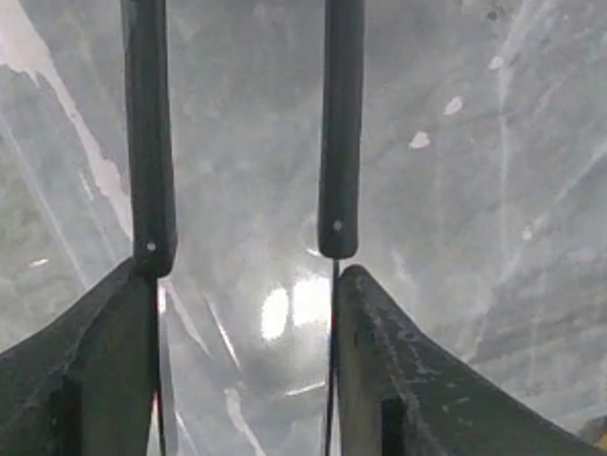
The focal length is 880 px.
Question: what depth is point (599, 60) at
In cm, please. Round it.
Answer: 19 cm

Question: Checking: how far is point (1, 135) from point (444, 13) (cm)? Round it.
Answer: 10 cm

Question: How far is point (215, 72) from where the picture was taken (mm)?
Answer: 193 mm

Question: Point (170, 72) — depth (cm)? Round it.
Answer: 19 cm

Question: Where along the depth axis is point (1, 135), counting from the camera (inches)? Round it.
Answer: 8 in

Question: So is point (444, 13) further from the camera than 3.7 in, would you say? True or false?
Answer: true

